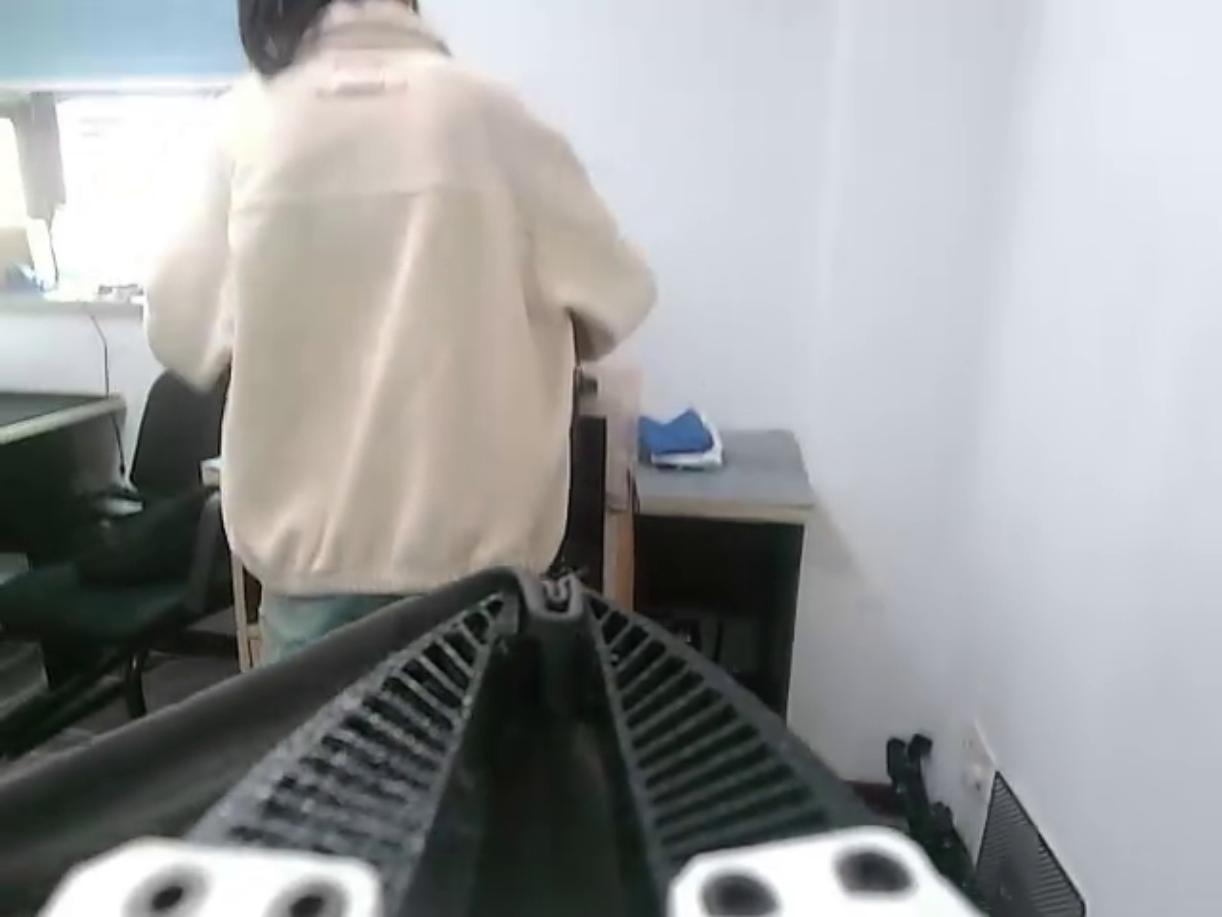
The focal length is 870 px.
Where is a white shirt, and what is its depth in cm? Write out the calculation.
Position in the image: (396, 253)
Edges: (285, 592), (483, 81)
Size in pixels = √((483 - 285)² + (592 - 81)²) = 548 px
True size ≈ 60.6 cm
Distance = focal length · true size / size in pixels = 870 · 60.6 / 548 = 96.2 cm
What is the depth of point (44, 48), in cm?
194.4
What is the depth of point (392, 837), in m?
0.081
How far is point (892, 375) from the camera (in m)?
1.648
